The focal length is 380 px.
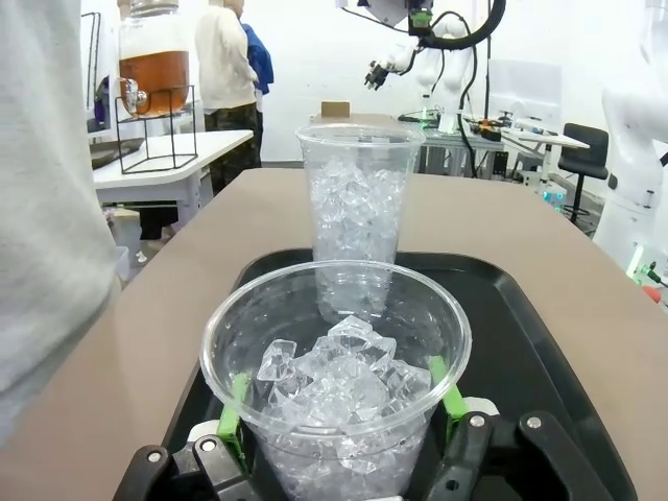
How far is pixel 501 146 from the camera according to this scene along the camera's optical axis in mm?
2165

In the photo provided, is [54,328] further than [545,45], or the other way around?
[545,45]

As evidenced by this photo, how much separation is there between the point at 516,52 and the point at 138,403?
440.2cm

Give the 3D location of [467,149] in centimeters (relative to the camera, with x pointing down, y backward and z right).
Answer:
(-75.4, -218.5, 78.1)

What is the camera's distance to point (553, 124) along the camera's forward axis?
2.048 m

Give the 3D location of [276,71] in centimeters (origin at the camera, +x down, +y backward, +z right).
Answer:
(-207.3, -351.6, -68.5)

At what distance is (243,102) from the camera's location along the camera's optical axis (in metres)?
1.988

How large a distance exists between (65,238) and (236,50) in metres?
1.938

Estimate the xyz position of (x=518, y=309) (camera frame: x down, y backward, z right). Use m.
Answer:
(0.035, -0.317, 0.160)

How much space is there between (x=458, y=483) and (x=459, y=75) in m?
2.473

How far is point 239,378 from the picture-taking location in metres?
0.129

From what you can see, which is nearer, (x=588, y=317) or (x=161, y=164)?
(x=588, y=317)

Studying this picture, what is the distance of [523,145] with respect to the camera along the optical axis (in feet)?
7.863

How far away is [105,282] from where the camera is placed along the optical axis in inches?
13.74

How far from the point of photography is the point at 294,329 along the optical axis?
156 mm

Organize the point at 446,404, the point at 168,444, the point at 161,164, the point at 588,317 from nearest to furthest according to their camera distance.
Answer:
the point at 446,404, the point at 168,444, the point at 588,317, the point at 161,164

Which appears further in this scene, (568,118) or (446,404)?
(568,118)

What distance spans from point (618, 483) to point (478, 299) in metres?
0.214

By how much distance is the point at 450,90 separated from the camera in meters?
2.150

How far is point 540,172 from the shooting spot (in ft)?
7.884

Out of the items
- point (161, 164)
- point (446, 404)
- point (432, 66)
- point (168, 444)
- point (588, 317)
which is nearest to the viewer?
point (446, 404)

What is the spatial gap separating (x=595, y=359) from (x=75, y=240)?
1.591 feet

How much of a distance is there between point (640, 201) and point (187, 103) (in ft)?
3.062
